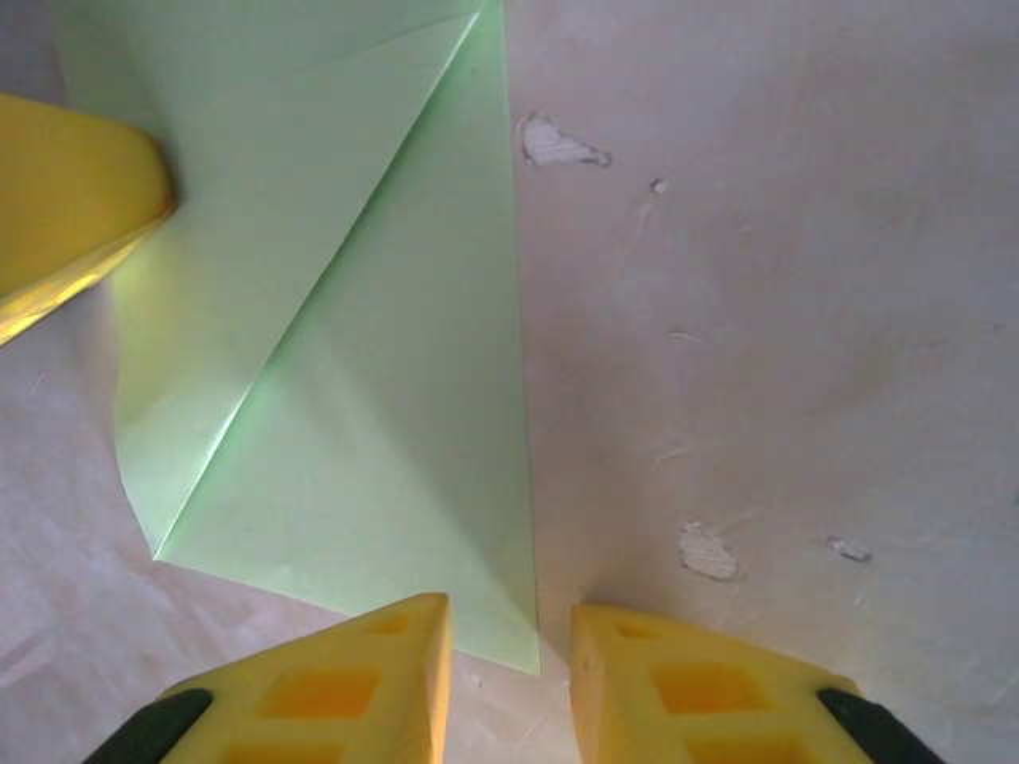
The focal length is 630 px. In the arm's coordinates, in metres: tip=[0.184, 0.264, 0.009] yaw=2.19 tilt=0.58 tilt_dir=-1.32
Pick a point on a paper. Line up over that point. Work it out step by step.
Paper: at (352, 486)
Going straight down, the gripper lands at: (523, 615)
Error right in the image ~ -0.034 m
Error up in the image ~ 0.014 m
Image right, in the arm's axes = (cos(yaw), sin(yaw)) = (cos(2.19), sin(2.19)) = (-0.580, 0.814)
Image up, in the arm's axes = (-sin(yaw), cos(yaw)) = (-0.814, -0.580)
Move = error right * image right + error up * image up = -0.034 * (-0.580, 0.814) + 0.014 * (-0.814, -0.580) = (0.008, -0.036) m
New position = tip + move = (0.184, 0.264) + (0.008, -0.036) = (0.192, 0.228) m
Distance to move = sqrt(0.008**2 + (-0.036)**2) = 0.037 m
Lined up to begin with (within 0.02 m)? 0.037 >= 0.02, so no
